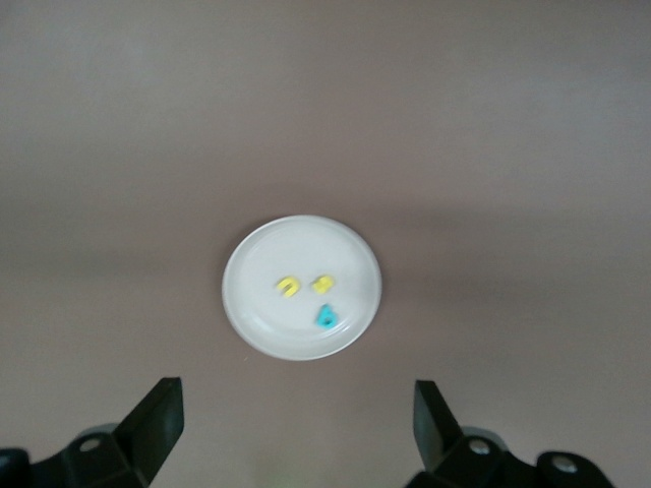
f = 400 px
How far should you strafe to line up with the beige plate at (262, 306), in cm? left 7 cm
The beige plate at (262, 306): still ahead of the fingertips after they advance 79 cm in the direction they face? nope
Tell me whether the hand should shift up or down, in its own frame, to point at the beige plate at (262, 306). down
